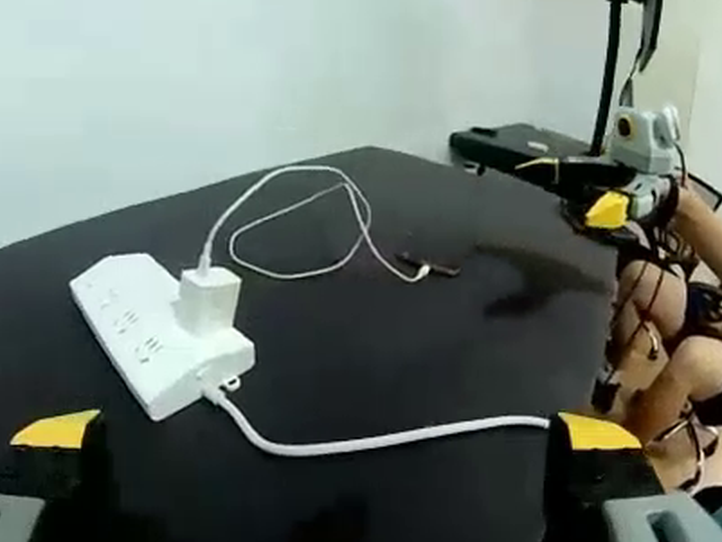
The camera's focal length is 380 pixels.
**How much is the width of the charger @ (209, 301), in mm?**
It's about 46 millimetres across.

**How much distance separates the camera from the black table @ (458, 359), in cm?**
It's 32.4 centimetres away.

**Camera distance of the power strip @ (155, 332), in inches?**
The camera is 11.1 inches from the power strip @ (155, 332).

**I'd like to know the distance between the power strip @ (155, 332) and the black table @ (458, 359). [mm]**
Straight line: 265 millimetres.

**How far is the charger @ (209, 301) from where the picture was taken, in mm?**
Its depth is about 281 millimetres.

